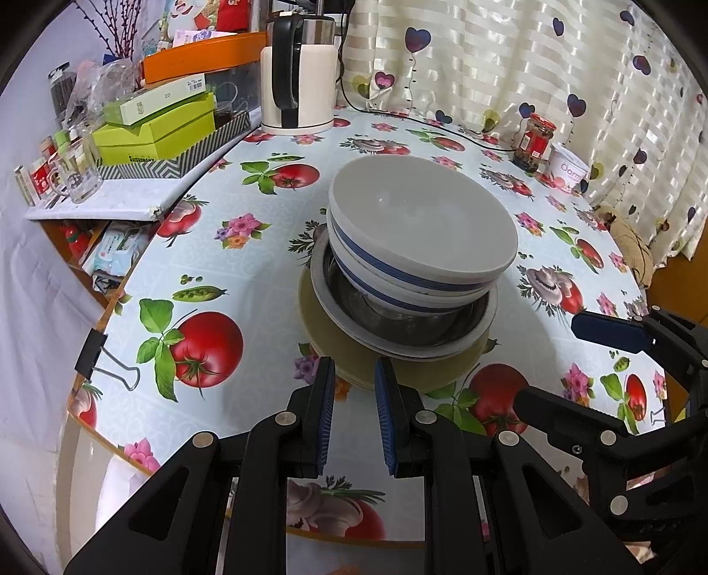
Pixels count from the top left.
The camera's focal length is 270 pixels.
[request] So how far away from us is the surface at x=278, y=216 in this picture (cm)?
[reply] 28.4cm, roughly.
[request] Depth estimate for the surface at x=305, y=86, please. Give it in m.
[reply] About 0.349m.
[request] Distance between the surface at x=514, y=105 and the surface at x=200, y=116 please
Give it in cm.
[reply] approx 67.0cm
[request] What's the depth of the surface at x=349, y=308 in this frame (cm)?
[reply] Roughly 15.9cm from the viewpoint.
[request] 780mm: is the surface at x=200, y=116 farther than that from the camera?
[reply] no
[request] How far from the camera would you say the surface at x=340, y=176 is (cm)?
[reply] The depth is 13.7cm.
